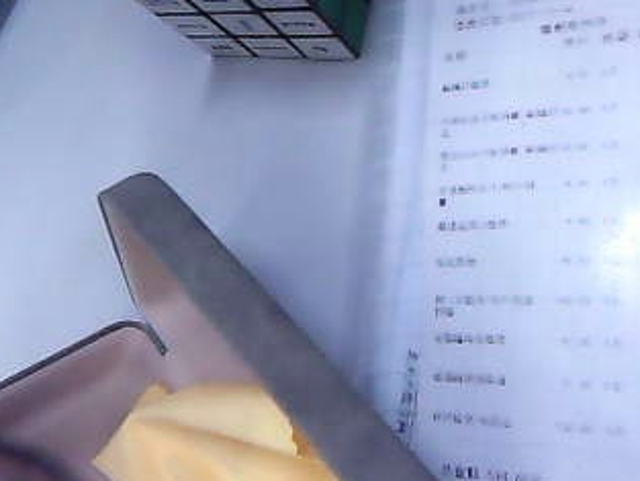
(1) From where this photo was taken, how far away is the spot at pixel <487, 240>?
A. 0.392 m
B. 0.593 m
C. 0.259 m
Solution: C
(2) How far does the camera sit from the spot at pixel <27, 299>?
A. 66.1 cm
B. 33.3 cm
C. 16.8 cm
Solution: B
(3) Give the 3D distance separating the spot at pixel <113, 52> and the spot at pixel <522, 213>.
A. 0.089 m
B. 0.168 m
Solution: B
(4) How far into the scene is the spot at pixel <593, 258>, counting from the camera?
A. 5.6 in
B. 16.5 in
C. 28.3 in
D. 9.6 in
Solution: D
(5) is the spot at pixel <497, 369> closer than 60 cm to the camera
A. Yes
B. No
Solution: A
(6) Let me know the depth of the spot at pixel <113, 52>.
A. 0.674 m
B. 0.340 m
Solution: B
